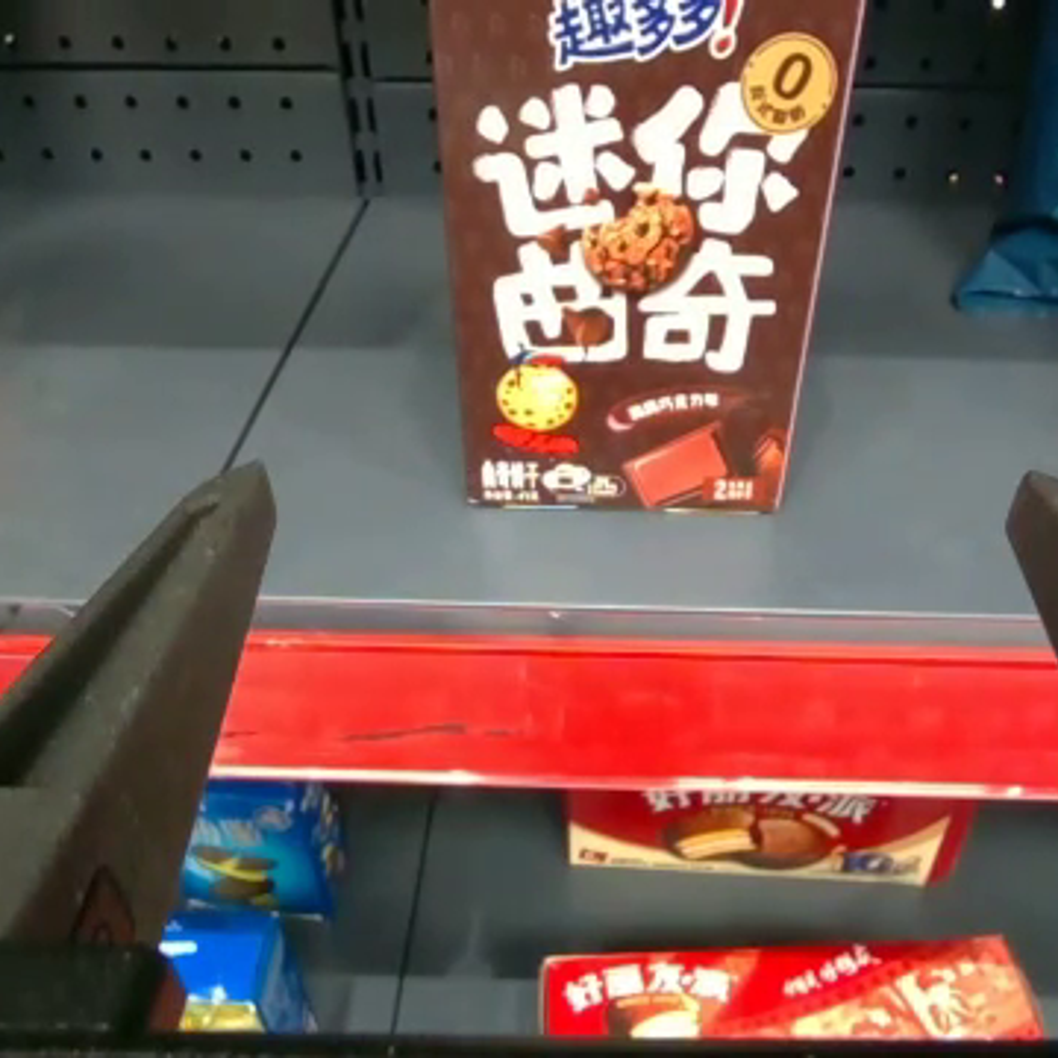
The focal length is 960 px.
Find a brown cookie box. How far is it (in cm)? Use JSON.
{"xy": [639, 251], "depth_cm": 24.6}
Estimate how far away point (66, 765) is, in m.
0.078
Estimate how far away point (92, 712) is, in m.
0.083
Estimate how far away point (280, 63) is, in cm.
44.6
